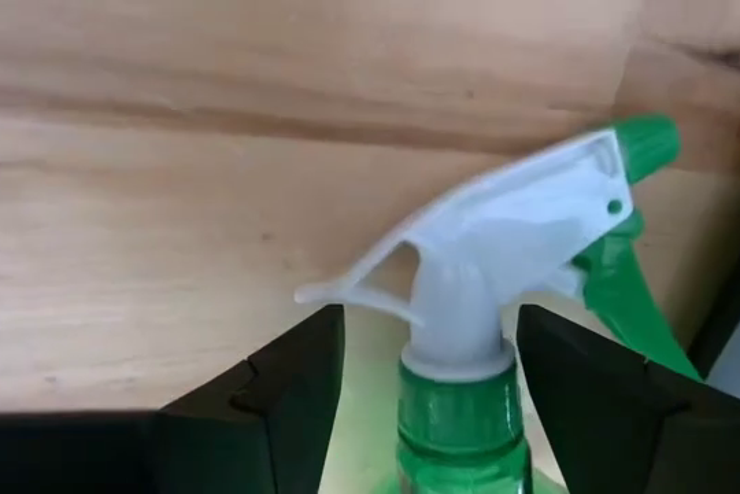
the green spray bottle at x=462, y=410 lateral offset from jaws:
0.5 cm right
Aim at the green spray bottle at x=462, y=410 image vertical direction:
down
